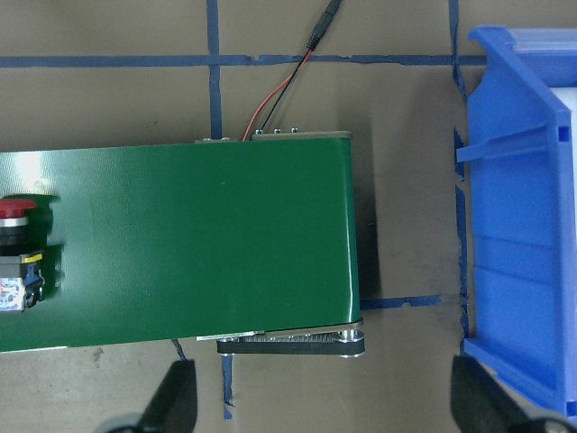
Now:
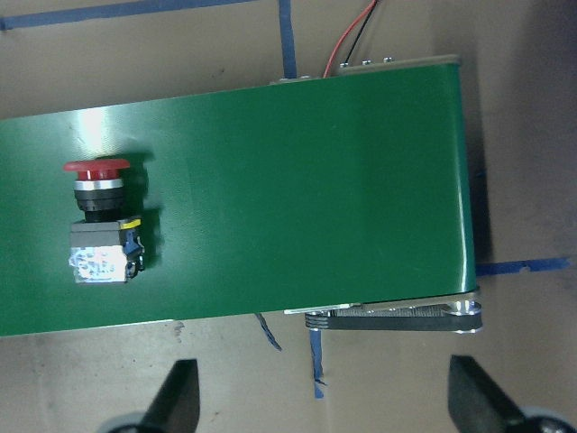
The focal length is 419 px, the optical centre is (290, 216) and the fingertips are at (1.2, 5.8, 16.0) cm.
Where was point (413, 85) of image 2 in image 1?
[312, 153]
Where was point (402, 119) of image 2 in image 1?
[302, 180]
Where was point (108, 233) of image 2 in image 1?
[9, 266]
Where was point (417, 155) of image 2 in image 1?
[313, 209]
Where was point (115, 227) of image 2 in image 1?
[16, 261]
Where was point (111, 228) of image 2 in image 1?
[12, 262]
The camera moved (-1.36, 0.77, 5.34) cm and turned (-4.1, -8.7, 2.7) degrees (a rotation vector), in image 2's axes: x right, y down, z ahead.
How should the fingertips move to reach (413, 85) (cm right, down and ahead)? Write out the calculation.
In image 1: (312, 153)
Lens distortion: small
Without the rotation = (312, 153) rotated by (4.1, 8.7, -2.7) degrees = (374, 118)
Parallax in x = 374 - 413 = -39 px
Pixels from centre = 374 - 290 = 84 px
Depth = (focal length * move right - pixels from centre * move ahead) / parallax = (419 * (-1.36) - 84 * 5.34) / (-39) = (-569.84 - 448.56) / (-39) = -1018.4 / (-39) = 26.1 cm
Right of the camera = (x - centre x) * depth / focal length = (413 - 290) * 26.1 / 419 = 7.7 cm
Down from the camera = (y - centre y) * depth / focal length = (85 - 216) * 26.1 / 419 = -8.2 cm
From the fingertips = (right, down, depth) - fingertips = (7.7, -8.2, 26.1) - (1.2, 5.8, 16.0) = (6.5, -14.0, 10.1) cm
Between the fingers? no
